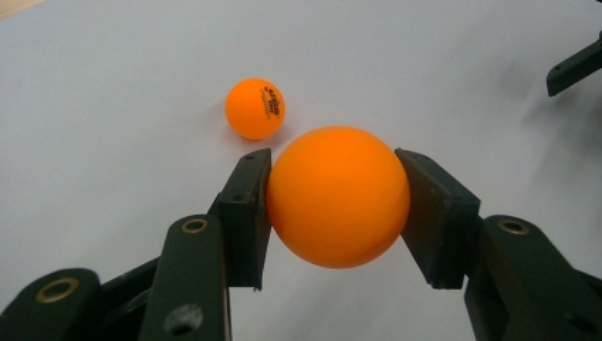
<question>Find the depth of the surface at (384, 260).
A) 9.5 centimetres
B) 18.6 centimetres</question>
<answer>B</answer>
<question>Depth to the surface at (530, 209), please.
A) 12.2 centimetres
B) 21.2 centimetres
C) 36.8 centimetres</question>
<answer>B</answer>
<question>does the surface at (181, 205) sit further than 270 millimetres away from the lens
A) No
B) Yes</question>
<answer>A</answer>
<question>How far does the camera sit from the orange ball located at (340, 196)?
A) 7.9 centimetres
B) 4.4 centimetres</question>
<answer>A</answer>
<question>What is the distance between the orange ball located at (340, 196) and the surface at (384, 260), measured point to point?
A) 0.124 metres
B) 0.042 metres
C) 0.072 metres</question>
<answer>A</answer>
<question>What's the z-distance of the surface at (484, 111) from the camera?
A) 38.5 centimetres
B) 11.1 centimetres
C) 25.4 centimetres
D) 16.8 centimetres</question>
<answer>C</answer>
